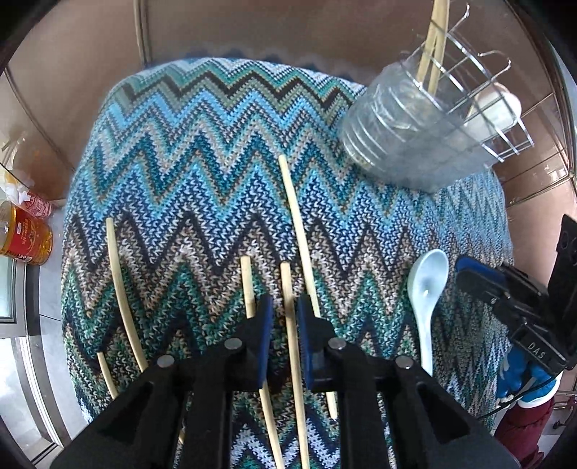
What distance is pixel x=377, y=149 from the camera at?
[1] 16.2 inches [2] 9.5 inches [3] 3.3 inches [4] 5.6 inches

[4] 5.6 inches

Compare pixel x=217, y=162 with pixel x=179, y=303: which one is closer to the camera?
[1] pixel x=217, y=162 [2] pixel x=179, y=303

[2] pixel x=179, y=303

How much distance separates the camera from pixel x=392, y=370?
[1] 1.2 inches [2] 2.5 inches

[2] 2.5 inches

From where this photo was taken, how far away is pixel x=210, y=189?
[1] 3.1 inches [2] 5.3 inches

[2] 5.3 inches

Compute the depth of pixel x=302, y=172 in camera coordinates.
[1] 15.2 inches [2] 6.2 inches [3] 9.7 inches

[2] 6.2 inches

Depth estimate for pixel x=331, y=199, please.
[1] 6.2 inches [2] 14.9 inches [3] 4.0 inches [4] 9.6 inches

[1] 6.2 inches

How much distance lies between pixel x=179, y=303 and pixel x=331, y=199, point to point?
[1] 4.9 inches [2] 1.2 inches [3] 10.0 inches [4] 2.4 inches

[1] 4.9 inches

